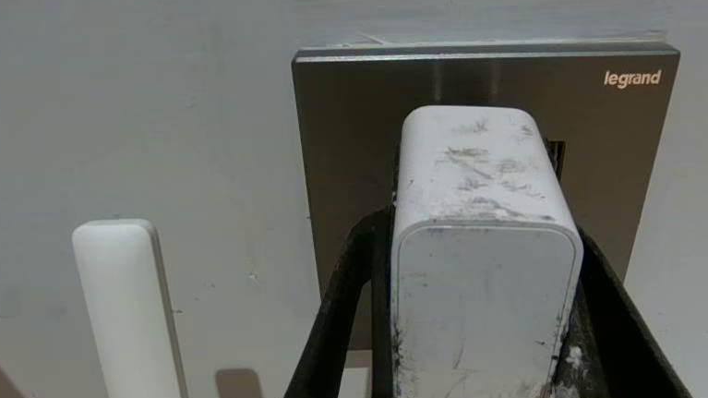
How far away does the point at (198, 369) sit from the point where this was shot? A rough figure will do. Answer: The point at (198, 369) sits about 8 in away.
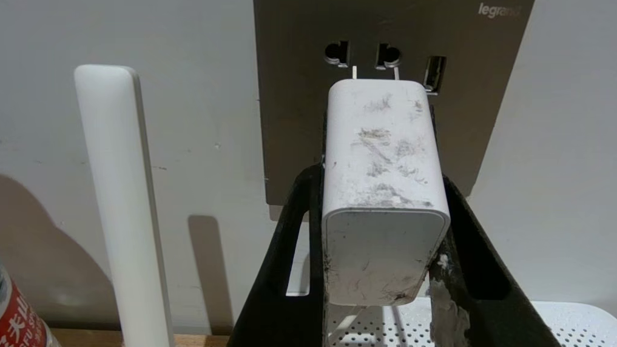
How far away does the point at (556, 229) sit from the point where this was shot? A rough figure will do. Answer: The point at (556, 229) sits about 7 in away.
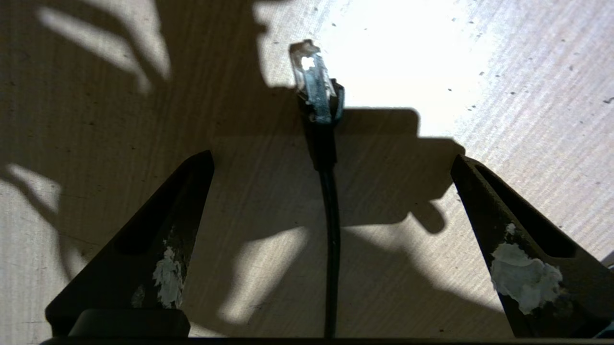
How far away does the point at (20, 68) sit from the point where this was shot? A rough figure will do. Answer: The point at (20, 68) sits about 5 in away.
